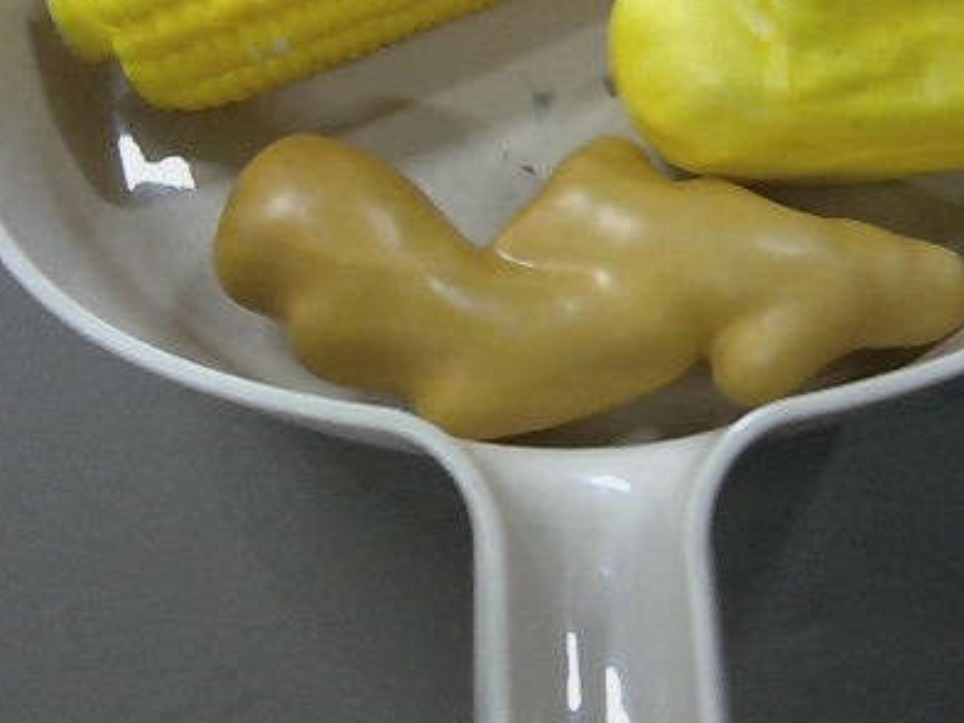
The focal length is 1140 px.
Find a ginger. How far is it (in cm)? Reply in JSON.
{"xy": [629, 273], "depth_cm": 18.6}
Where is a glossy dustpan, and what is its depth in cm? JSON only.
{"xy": [96, 192], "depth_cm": 21.3}
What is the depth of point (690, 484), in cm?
14.9
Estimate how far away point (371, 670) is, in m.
0.223
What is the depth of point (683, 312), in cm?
18.5
